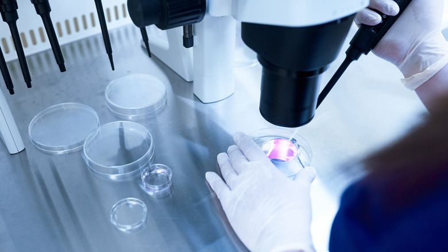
**Question:** Measure the glowing pink sample for me, longest side. (Unit: centimetres) Digits only.
**Answer:** 4.4

**Question:** Measure the width of the petri dish lid seen at column 118, row 149 from the image. (Unit: centimetres) Digits only.
**Answer:** 9.0

**Question:** Guess the length of the petri dish seen at column 62, row 127. (Unit: centimetres) Digits only.
**Answer:** 9.5

